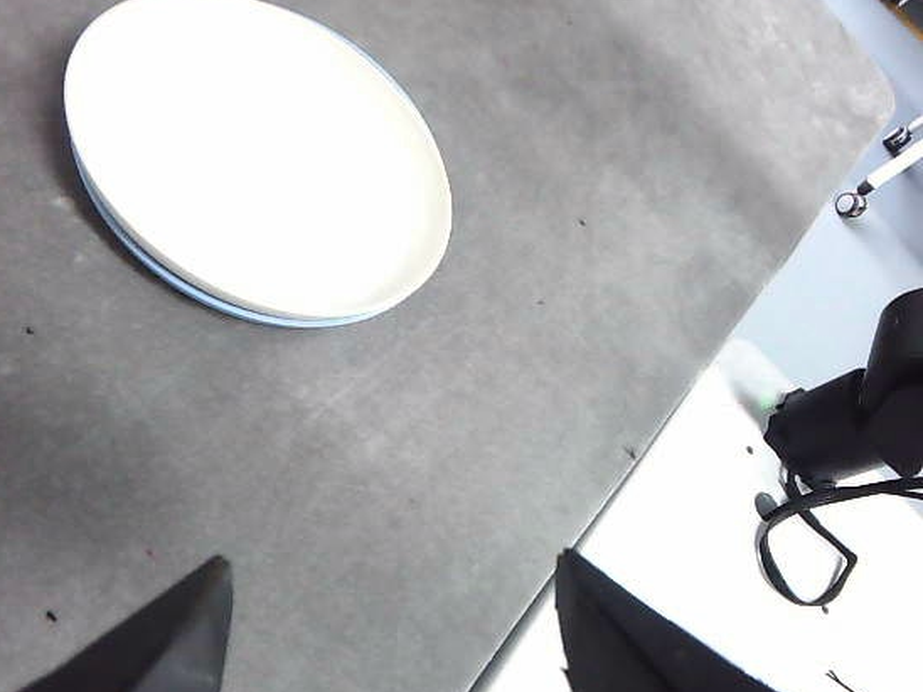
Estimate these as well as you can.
### Compute the distance along the gripper's forward axis from the finger tips to the blue plate at 123,238. (in cm)
About 25.4 cm

### What lateral correction lines the TCP up with the blue plate at 123,238, in cm?
12.8 cm to the left

### Looking through the gripper camera, what's the vertical distance between the gripper's aim line and the blue plate at 123,238, in cm?
1.3 cm up

